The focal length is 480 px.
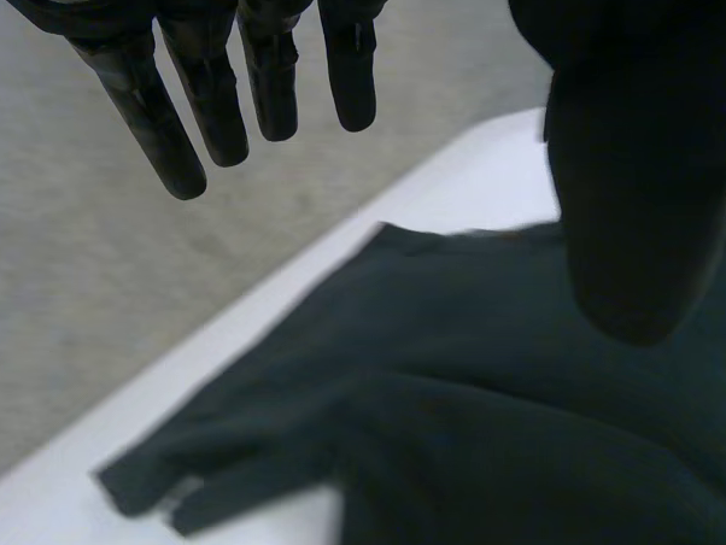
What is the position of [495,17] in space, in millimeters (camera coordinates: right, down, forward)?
(283, -548, 1019)

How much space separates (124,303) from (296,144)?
0.374m

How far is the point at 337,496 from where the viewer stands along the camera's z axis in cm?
31.2

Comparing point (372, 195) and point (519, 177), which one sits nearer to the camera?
point (519, 177)

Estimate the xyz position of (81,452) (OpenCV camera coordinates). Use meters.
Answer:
(-0.349, 0.224, 0.576)

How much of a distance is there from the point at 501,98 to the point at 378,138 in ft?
1.128

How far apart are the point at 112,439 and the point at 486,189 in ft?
1.881

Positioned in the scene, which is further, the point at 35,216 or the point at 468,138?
the point at 468,138

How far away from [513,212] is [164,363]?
53.4 cm

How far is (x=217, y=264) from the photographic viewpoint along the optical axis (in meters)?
0.760

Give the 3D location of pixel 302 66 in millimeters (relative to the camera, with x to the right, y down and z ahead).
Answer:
(-103, -348, 802)

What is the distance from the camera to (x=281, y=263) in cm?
81.7

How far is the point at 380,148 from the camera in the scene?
2.951 ft

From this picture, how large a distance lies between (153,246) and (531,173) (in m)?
0.549

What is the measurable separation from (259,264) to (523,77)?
2.448 ft

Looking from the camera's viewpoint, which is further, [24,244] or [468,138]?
[468,138]

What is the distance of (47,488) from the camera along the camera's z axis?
539 millimetres

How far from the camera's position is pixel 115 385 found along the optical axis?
696mm

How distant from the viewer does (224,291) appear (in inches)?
30.30

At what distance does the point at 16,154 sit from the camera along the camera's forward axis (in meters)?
0.611

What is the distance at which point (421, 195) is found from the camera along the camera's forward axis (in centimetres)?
77.9
